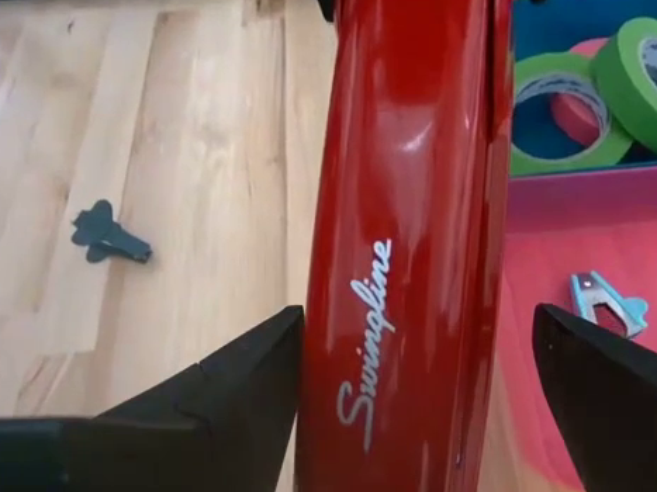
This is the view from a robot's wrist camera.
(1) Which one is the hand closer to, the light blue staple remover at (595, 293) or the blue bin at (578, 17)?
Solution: the light blue staple remover
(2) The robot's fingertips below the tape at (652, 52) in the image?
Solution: yes
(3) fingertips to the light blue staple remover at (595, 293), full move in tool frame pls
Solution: right 14.0 centimetres / down 8.6 centimetres / forward 19.1 centimetres
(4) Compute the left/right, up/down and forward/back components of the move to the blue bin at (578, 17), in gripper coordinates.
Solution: right 16.2 centimetres / up 10.5 centimetres / forward 34.6 centimetres
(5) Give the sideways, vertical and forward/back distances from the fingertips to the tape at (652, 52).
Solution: right 20.0 centimetres / up 7.4 centimetres / forward 28.7 centimetres
